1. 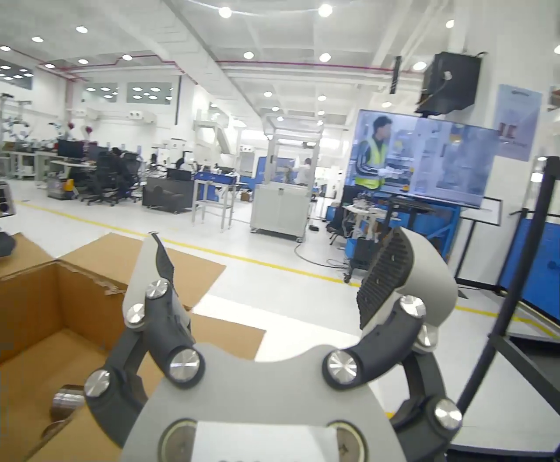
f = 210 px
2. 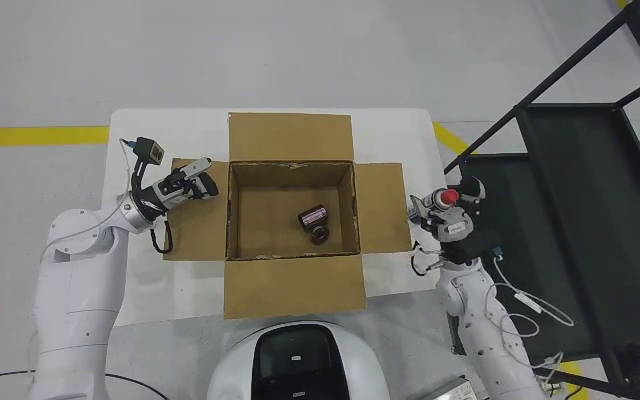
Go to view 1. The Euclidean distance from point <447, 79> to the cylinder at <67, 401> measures 380.7 cm.
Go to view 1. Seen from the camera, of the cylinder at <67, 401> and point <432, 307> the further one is the cylinder at <67, 401>.
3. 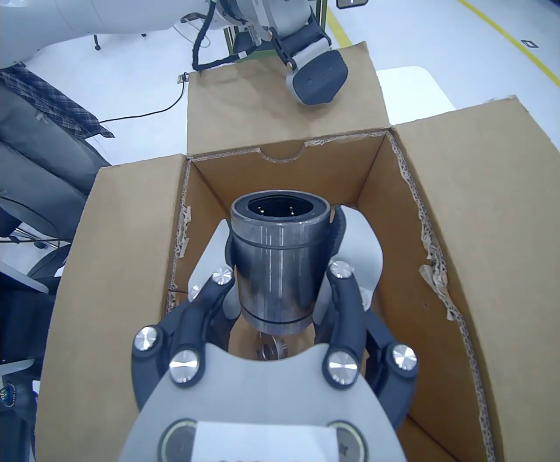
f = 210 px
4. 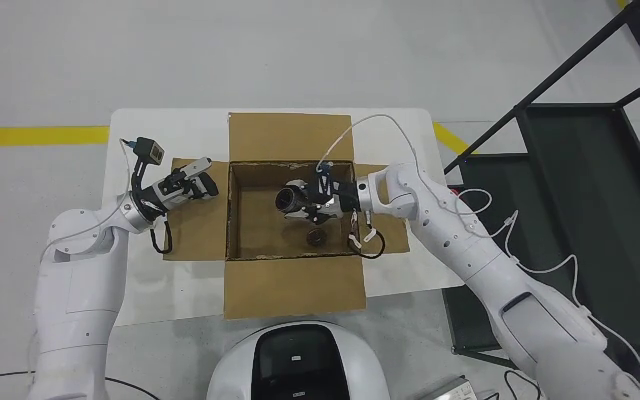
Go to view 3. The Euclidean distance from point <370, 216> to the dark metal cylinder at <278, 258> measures 24.3 cm.
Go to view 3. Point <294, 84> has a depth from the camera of 19.3 cm.
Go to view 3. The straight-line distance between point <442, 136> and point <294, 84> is 15.0 cm.
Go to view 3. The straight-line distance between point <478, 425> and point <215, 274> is 20.8 cm.
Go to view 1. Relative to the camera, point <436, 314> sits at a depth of 7.0 cm.
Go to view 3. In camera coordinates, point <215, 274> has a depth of 8.3 cm.
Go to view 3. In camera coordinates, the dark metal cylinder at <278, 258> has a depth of 9.1 cm.
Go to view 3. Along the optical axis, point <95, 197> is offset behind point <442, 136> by 4.5 cm.
